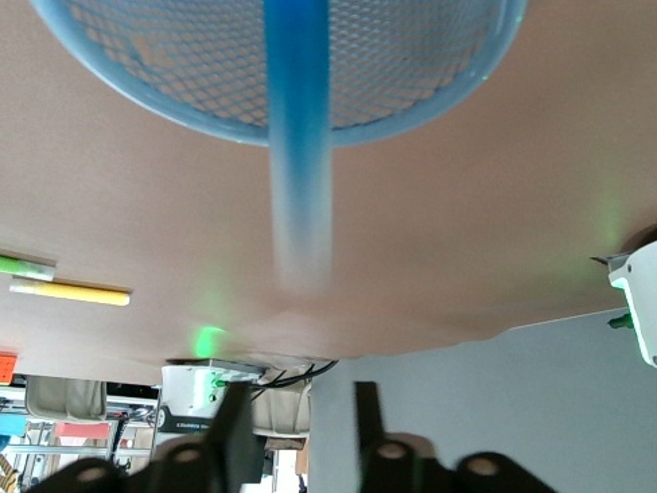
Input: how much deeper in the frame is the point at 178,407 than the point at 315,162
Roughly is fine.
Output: 103 cm
